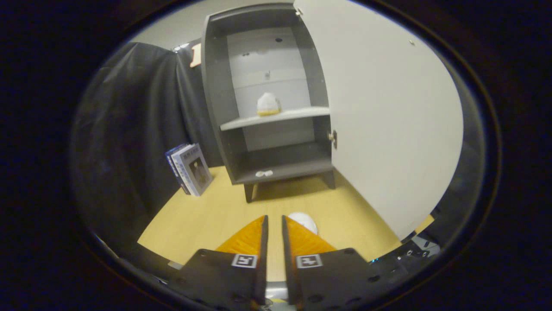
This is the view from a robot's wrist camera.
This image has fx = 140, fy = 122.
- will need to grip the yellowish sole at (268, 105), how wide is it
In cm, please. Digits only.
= 6.8
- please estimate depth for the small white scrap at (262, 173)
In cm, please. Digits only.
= 48.6
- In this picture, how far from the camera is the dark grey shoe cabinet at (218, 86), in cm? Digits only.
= 38.7
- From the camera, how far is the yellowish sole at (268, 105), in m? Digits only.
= 0.370
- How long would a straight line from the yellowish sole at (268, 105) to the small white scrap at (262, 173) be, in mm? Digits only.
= 259
